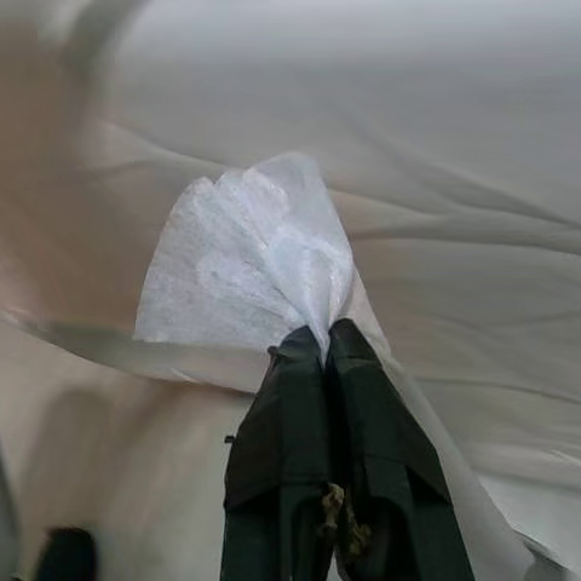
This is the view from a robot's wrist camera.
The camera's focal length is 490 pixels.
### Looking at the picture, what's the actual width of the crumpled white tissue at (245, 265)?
about 4.4 cm

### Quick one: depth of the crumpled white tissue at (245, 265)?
about 11.7 cm

